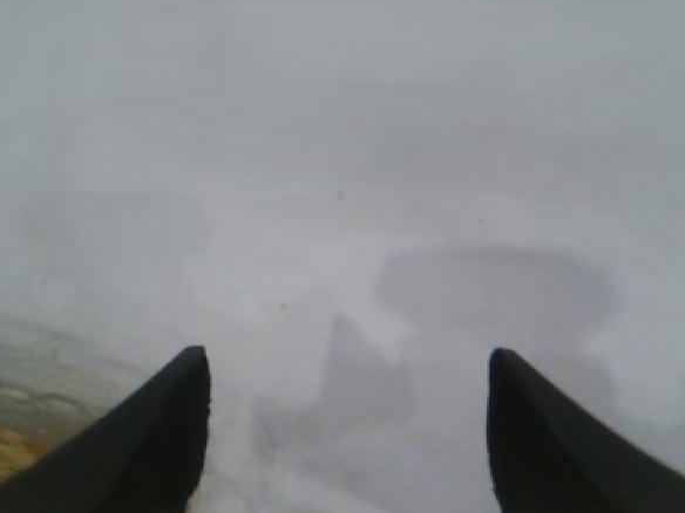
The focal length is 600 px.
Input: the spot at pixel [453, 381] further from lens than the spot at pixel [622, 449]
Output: yes
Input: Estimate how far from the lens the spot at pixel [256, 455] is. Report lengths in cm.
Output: Roughly 23.5 cm from the viewpoint.
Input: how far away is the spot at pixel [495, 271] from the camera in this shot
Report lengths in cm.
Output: Somewhere near 22.5 cm.
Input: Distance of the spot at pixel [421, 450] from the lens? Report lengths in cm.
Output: About 22.0 cm from the camera.
